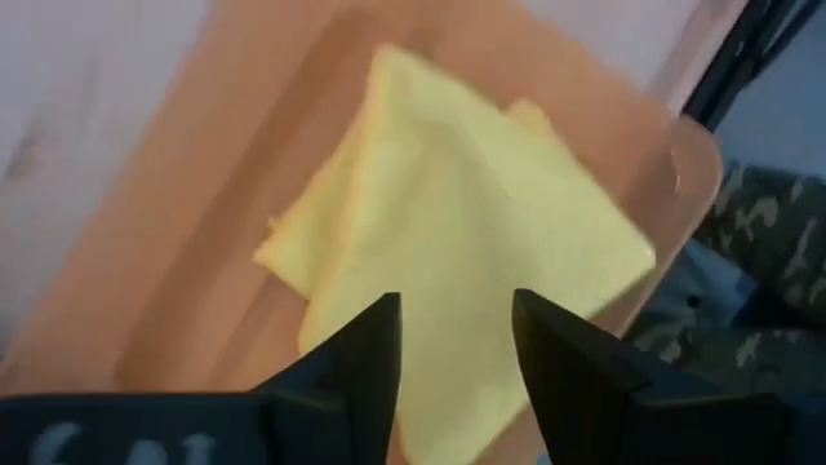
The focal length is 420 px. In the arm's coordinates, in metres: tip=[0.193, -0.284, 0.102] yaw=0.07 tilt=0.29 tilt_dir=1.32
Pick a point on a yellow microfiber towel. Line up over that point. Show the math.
Yellow microfiber towel: at (394, 202)
Where the gripper would land: (417, 258)
Gap right in the image ≈ -0.013 m
Gap up in the image ≈ 0.029 m
Image right, in the arm's axes = (cos(yaw), sin(yaw)) = (cos(0.07), sin(0.07)) = (0.998, 0.070)
Image up, in the arm's axes = (-sin(yaw), cos(yaw)) = (-0.070, 0.998)
Move = gap right × image right + gap up × image up = -0.013 × (0.998, 0.070) + 0.029 × (-0.070, 0.998) = (-0.015, 0.028) m
New position = tip + move = (0.193, -0.284) + (-0.015, 0.028) = (0.178, -0.256) m
Distance to move = √((-0.015)² + 0.028²) = 0.032 m
Lined up before moving (within 0.02 m)? 0.032 ≥ 0.02, so no
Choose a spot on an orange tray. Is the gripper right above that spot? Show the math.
Orange tray: at (164, 317)
Where the gripper would land: (417, 258)
Gap right in the image ≈ -0.130 m
Gap up in the image ≈ -0.030 m
Image right, in the arm's axes = (cos(yaw), sin(yaw)) = (cos(0.07), sin(0.07)) = (0.998, 0.070)
Image up, in the arm's axes = (-sin(yaw), cos(yaw)) = (-0.070, 0.998)
Move = gap right × image right + gap up × image up = -0.130 × (0.998, 0.070) + (-0.030) × (-0.070, 0.998) = (-0.128, -0.039) m
New position = tip + move = (0.193, -0.284) + (-0.128, -0.039) = (0.065, -0.323) m
Distance to move = √((-0.128)² + (-0.039)²) = 0.134 m
Lined up (within 0.02 m)? 0.134 ≥ 0.02, so no
